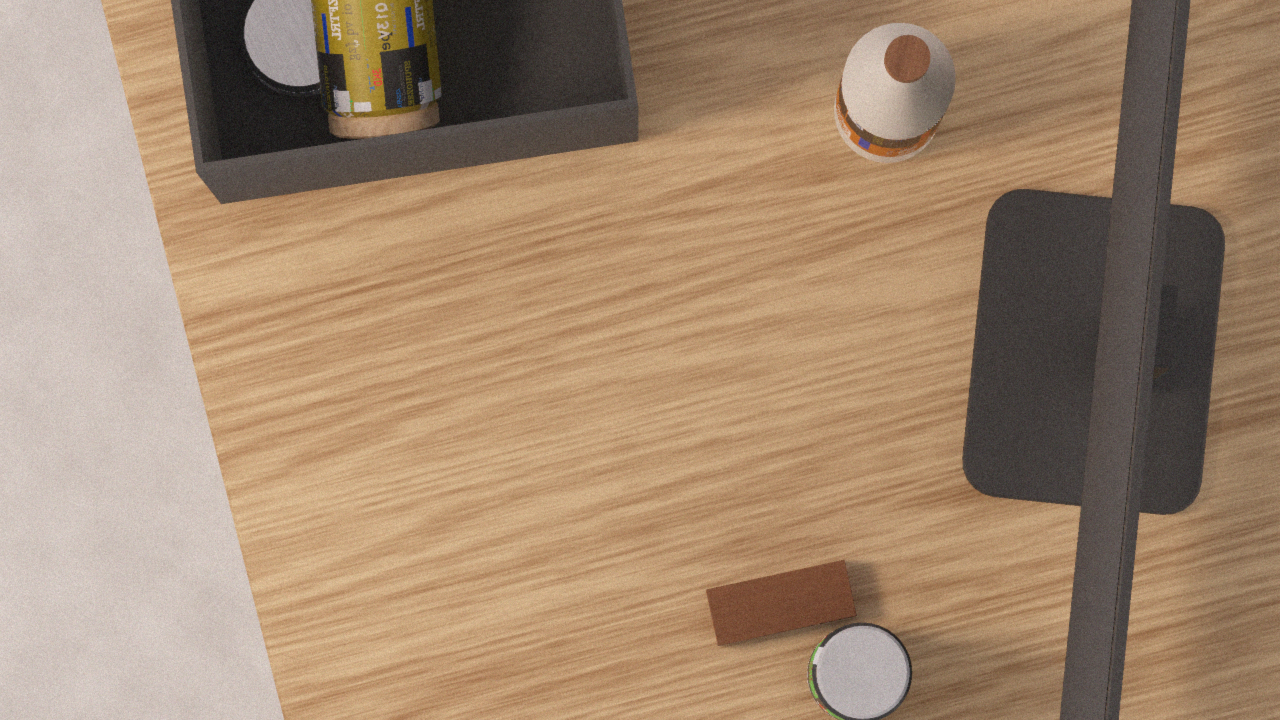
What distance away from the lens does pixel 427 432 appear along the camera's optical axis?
387.1 centimetres

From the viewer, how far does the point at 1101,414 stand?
368.1 cm

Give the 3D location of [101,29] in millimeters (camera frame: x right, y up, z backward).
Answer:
(-464, 285, -4702)

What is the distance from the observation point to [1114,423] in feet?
11.694

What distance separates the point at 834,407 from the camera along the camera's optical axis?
3.872 meters

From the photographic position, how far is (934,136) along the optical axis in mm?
3885

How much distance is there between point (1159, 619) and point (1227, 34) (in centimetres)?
42.0

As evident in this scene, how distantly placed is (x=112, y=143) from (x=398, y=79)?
960 millimetres

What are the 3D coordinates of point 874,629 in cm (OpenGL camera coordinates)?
(16.0, -18.4, -372.3)

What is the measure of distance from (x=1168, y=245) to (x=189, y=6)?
2.335 feet

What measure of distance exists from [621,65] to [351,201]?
24.3cm

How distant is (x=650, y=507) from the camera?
386.7 cm

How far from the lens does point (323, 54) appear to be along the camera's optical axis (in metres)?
3.793

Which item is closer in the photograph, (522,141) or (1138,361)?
(1138,361)

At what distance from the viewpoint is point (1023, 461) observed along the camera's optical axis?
12.661 ft

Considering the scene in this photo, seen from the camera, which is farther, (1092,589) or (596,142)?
(596,142)
